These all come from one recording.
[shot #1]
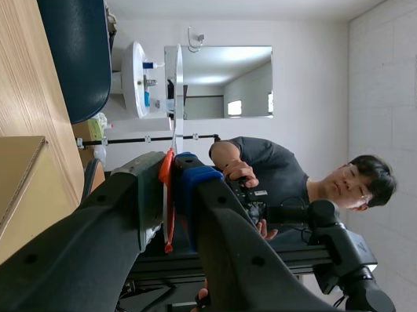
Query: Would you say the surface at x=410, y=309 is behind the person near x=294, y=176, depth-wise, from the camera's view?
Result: yes
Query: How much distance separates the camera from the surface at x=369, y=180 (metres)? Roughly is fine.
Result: around 1.0 m
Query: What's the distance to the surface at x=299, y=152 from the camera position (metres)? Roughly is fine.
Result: around 2.8 m
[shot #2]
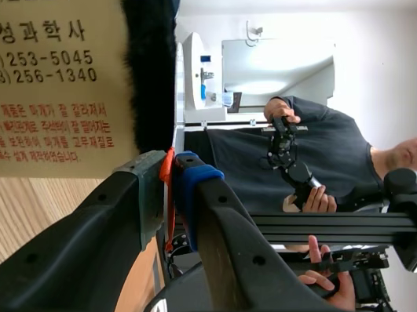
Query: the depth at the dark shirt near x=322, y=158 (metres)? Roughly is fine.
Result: around 1.0 m
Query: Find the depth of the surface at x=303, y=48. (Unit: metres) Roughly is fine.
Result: around 2.6 m
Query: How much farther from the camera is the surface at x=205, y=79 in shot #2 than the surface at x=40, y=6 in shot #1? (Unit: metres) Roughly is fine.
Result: 2.1 m
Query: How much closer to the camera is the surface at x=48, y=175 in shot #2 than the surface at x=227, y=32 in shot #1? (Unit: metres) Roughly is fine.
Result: 2.4 m
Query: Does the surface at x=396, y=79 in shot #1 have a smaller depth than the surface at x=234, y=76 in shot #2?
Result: yes
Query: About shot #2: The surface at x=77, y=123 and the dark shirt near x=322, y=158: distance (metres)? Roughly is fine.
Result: around 1.0 m
